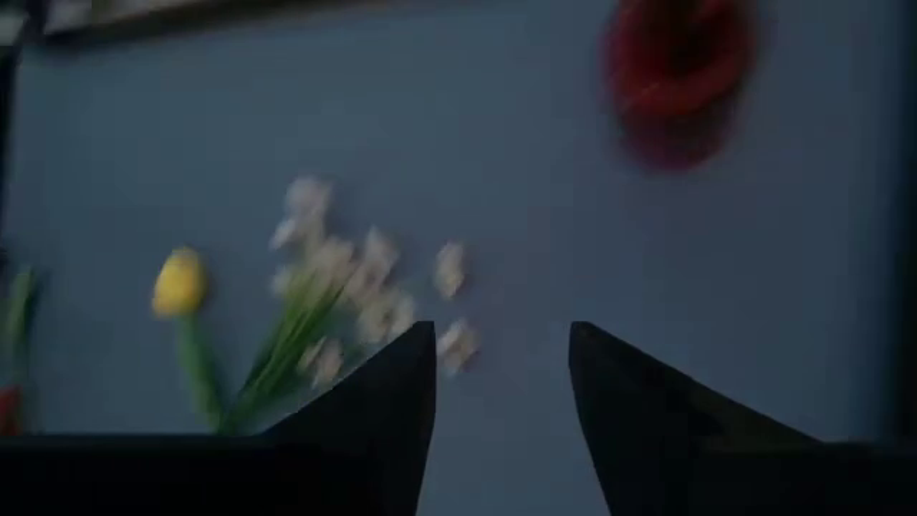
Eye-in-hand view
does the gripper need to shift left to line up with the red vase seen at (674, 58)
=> no
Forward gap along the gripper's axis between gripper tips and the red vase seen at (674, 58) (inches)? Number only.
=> 3.8
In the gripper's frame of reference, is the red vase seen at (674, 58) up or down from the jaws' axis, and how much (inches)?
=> up 2.6
